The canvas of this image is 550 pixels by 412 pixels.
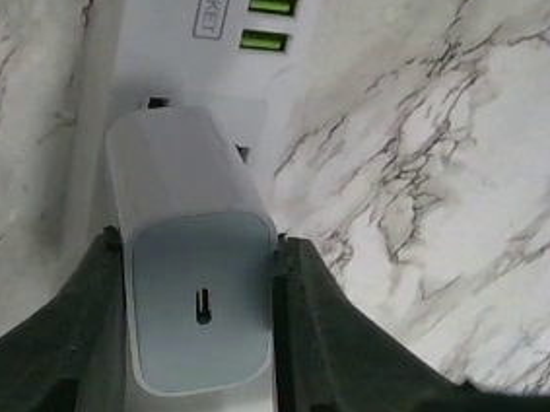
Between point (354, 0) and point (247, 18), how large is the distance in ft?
0.177

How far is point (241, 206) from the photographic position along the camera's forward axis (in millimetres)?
132

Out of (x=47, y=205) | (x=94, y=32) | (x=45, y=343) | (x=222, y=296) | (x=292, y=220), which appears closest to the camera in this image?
(x=45, y=343)

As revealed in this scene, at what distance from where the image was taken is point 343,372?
3.29 inches

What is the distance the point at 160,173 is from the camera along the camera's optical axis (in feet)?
0.459

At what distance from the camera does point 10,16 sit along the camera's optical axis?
189 mm

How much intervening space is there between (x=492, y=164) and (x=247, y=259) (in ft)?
0.555

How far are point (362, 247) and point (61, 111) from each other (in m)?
0.122

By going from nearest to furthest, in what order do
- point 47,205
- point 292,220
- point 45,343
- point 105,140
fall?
point 45,343 < point 105,140 < point 47,205 < point 292,220

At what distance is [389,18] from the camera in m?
0.229

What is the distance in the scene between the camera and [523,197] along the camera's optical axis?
0.295 m

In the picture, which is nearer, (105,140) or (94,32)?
(105,140)

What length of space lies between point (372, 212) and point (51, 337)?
187mm

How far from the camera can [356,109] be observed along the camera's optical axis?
24.4 cm

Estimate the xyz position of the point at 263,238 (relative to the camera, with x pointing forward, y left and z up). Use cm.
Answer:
(13.4, 0.2, -0.5)

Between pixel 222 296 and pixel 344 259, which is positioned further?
pixel 344 259

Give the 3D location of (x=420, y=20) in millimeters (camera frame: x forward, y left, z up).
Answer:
(233, -45, 57)

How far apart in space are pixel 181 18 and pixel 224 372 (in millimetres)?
80

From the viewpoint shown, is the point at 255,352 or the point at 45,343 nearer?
the point at 45,343

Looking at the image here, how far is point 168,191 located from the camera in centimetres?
13.5

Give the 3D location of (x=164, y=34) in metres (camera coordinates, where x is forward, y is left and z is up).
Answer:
(0.173, 0.026, 0.040)

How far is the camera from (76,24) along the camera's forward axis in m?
0.196

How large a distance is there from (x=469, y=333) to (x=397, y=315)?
4.3 centimetres
